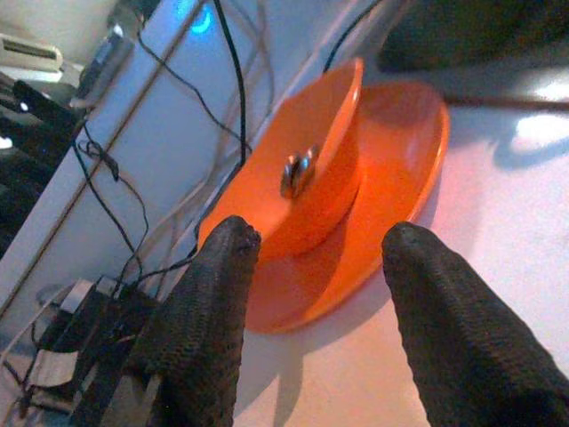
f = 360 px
<question>If I'm looking through this camera, how far away is the surface at [372, 360]? Round it. Answer in a sentence.</question>
<answer>The distance from the camera to the surface at [372, 360] is 17cm.</answer>
<question>If I'm looking through this camera, how far away is the surface at [444, 148]? Round it. Answer in a sentence.</question>
<answer>The distance from the camera to the surface at [444, 148] is 20cm.</answer>
<question>If I'm looking through this camera, how far away is the surface at [117, 210]? Round it. Answer in a sentence.</question>
<answer>The distance from the camera to the surface at [117, 210] is 55cm.</answer>
<question>If I'm looking through this camera, how far away is the surface at [170, 244]? Round it. Answer in a sentence.</question>
<answer>The distance from the camera to the surface at [170, 244] is 58cm.</answer>
<question>If I'm looking through this camera, how far away is the surface at [489, 311]? Round it. Answer in a sentence.</question>
<answer>The distance from the camera to the surface at [489, 311] is 6cm.</answer>
<question>If I'm looking through this camera, how far away is the surface at [92, 138]? Round it. Answer in a sentence.</question>
<answer>The distance from the camera to the surface at [92, 138] is 49cm.</answer>
<question>How far does the surface at [520, 117] lie from the point of view of this shot? Round it. Answer in a sentence.</question>
<answer>Seen from the camera, the surface at [520, 117] lies at a depth of 18cm.</answer>
<question>Please give distance of the surface at [170, 244] from the surface at [489, 311]. Round it. Answer in a sentence.</question>
<answer>As the crow flies, the surface at [170, 244] to the surface at [489, 311] is 56cm.</answer>
